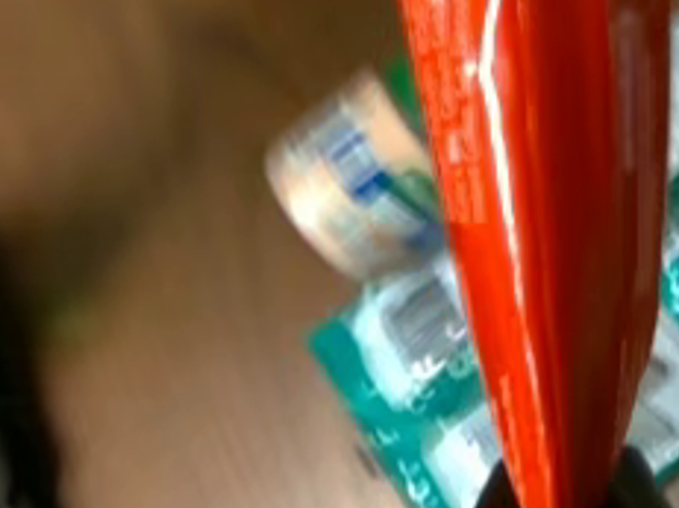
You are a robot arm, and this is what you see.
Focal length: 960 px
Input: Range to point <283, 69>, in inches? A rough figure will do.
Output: 18 inches
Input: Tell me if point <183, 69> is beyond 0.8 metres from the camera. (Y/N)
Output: N
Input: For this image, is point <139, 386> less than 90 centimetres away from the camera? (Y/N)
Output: Y
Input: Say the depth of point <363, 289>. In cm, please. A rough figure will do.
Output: 41 centimetres
